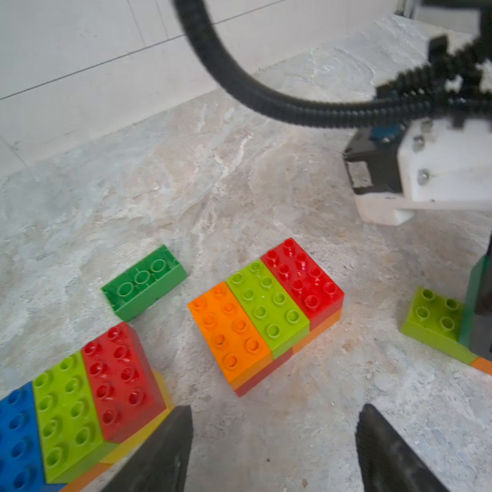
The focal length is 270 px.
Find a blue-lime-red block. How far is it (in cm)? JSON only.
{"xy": [11, 453], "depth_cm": 15.1}
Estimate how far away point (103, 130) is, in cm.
44.2
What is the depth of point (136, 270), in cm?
24.5
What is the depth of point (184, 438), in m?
0.09
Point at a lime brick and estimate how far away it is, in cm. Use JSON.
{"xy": [76, 446], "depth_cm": 15.3}
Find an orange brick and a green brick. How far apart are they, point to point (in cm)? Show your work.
Orange brick: at (240, 351), depth ≈ 17.3 cm
Green brick: at (279, 318), depth ≈ 18.3 cm
Difference in the image plane ≈ 2.9 cm
Depth difference = 18.3 - 17.3 = 1.0 cm
Distance = √(difference in the image plane² + depth difference²) = √(2.9² + 1.0²) = 3.1 cm
